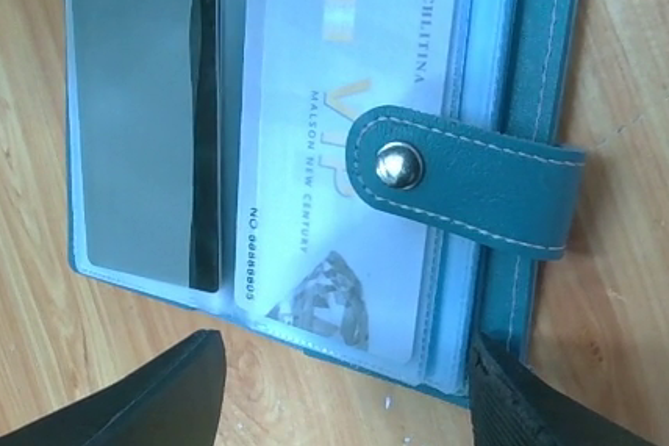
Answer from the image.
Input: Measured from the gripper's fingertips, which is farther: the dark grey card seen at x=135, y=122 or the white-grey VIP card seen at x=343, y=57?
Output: the dark grey card
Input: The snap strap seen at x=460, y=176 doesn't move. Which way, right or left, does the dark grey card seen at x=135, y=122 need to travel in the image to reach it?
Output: right
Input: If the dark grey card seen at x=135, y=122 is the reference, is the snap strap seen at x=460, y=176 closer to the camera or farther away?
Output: closer
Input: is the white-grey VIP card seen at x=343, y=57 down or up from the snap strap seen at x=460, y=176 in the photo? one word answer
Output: up
